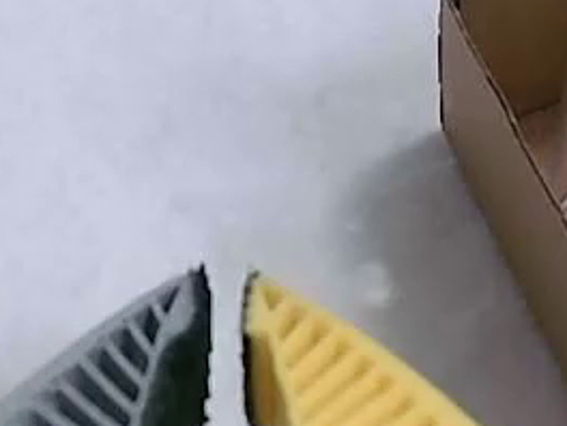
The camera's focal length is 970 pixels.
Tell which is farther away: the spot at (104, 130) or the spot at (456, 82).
the spot at (104, 130)
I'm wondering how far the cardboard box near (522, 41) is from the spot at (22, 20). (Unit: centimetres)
14.7cm
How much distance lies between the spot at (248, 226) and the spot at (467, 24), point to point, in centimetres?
7.0cm
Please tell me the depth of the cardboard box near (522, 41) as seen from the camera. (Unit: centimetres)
21.9cm
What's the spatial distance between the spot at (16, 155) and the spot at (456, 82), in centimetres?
11.6cm
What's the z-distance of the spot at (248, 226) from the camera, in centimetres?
23.3cm
